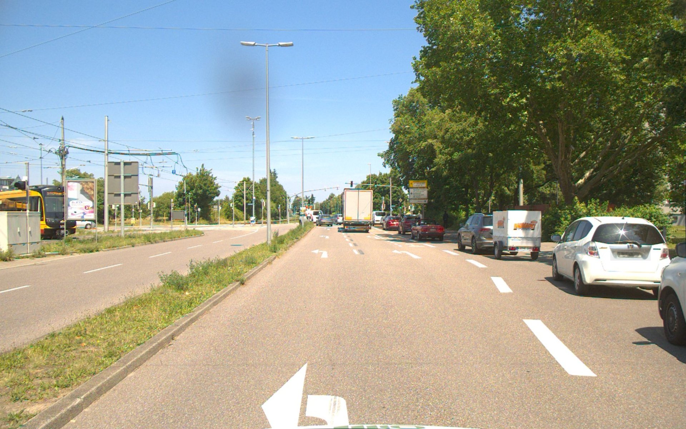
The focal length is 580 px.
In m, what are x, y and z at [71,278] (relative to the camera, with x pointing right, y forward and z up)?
(-7.24, 15.08, -1.68)

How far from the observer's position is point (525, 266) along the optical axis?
58.3 feet

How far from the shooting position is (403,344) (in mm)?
6916

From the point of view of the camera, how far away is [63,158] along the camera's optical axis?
58.0 m

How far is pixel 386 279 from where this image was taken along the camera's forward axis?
13.7 meters

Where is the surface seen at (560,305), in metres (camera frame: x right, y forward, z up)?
(3.62, 9.85, -1.54)

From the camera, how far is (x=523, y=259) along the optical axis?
2079cm

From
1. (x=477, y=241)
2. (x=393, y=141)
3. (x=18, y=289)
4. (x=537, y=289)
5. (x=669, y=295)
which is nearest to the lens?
(x=669, y=295)

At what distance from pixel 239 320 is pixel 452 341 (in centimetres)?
319

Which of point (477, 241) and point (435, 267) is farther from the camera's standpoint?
point (477, 241)

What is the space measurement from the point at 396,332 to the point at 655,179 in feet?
144

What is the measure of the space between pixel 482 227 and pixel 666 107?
24.9 ft

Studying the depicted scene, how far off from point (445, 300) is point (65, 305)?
6.75 meters

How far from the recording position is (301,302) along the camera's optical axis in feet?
32.9

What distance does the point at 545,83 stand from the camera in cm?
2894

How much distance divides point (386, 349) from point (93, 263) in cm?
1650

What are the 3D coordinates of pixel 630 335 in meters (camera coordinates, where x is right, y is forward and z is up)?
(3.66, 7.50, -1.55)

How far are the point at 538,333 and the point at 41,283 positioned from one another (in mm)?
11869

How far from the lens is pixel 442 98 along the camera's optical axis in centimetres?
3264

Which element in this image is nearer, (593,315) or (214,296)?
(593,315)

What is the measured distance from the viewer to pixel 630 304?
1015cm

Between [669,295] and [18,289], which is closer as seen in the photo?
[669,295]

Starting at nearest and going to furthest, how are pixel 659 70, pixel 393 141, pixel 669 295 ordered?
1. pixel 669 295
2. pixel 659 70
3. pixel 393 141
